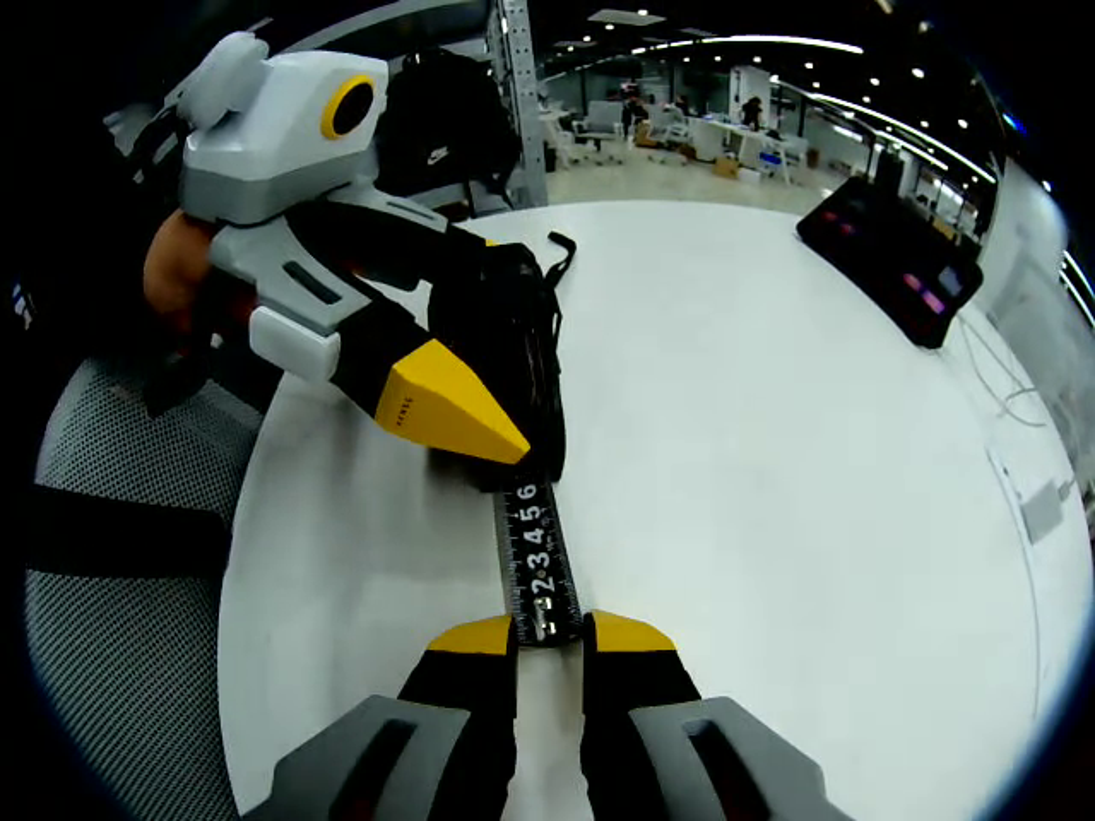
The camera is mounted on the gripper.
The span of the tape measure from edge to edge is 2.3 centimeters.
